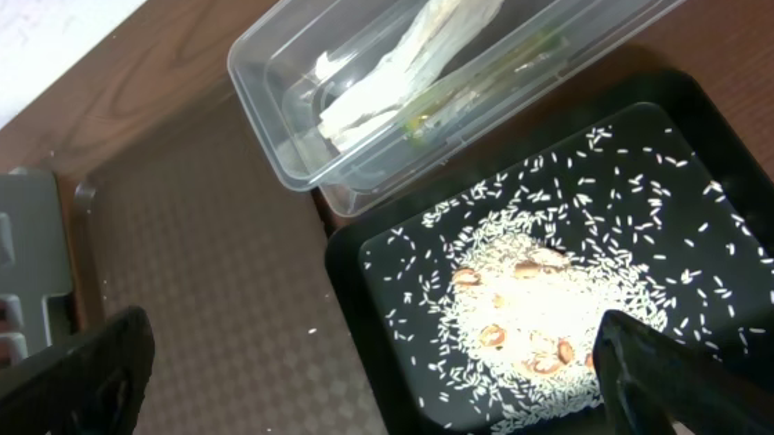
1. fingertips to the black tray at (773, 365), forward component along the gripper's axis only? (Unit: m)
0.118 m or so.
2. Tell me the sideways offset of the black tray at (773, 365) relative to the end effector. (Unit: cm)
Looks like 23.0 cm to the right.
